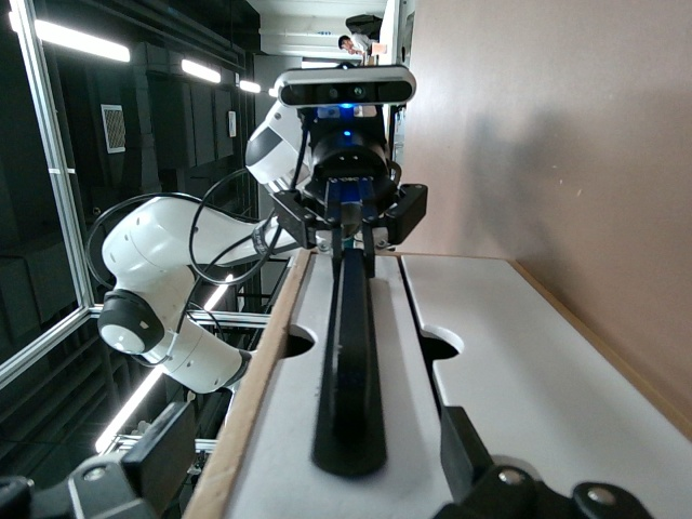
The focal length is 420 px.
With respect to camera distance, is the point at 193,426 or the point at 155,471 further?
the point at 193,426

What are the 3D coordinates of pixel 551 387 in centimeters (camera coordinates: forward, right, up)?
(21.4, 10.5, -6.5)

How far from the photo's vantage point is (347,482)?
0.152 m

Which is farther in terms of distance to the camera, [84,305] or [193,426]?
[84,305]

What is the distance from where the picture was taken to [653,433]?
0.186 meters

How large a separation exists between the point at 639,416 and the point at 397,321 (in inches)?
5.38

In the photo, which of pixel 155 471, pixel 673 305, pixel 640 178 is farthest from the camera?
pixel 640 178

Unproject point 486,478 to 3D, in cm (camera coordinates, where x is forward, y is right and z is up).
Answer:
(10.5, 3.5, -5.5)

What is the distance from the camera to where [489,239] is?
19.42 inches

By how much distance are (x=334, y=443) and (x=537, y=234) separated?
280 mm

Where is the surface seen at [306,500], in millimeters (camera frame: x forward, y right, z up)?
(144, -15, -83)

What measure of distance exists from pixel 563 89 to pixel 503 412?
26.7 cm

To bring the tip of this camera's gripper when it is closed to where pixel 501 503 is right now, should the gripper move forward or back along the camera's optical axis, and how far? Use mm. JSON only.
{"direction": "back", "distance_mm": 69}

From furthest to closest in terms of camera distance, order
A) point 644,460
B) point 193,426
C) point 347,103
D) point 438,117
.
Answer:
point 438,117 → point 347,103 → point 644,460 → point 193,426

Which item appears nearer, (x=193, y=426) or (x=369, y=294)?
(x=193, y=426)

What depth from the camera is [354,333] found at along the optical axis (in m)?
0.188

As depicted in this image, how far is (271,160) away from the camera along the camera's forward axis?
44.3 centimetres

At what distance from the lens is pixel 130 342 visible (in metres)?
0.628

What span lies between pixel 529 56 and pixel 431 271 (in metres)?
0.231

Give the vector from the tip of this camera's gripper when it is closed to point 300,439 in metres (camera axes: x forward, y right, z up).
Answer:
(0.007, -0.009, -0.013)

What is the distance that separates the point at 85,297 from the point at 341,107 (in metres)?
1.636

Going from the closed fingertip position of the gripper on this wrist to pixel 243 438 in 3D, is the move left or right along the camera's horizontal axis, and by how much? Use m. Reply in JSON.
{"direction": "left", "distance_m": 0.032}

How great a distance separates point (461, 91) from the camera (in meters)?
0.662

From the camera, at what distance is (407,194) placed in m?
0.366

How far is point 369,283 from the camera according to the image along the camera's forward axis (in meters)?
0.334

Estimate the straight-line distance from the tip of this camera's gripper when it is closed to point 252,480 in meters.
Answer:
0.034

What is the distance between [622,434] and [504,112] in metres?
0.372
